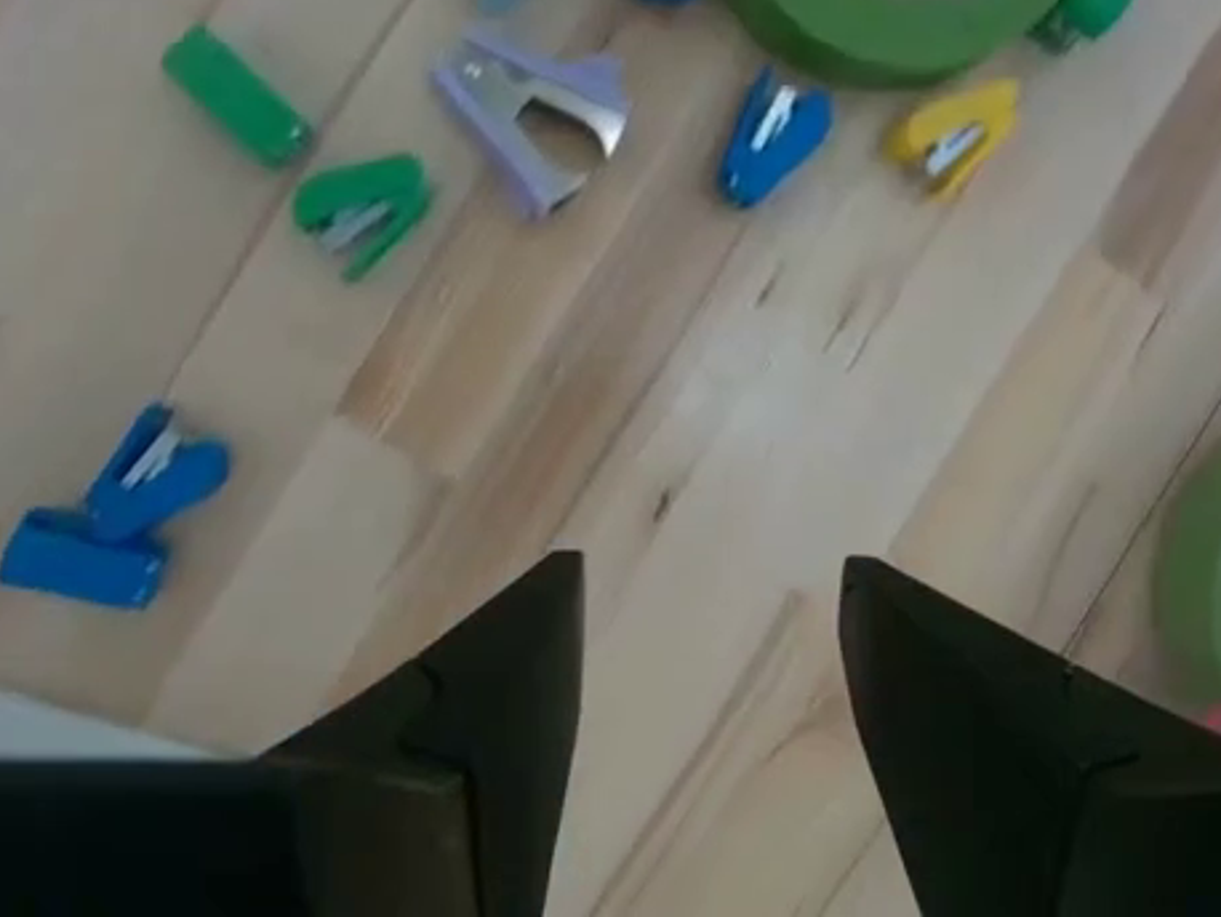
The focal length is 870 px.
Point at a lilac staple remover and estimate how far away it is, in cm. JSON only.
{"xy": [499, 78], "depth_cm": 24.8}
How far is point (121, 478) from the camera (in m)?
0.244
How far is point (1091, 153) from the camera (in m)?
0.285
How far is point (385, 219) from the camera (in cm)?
25.0
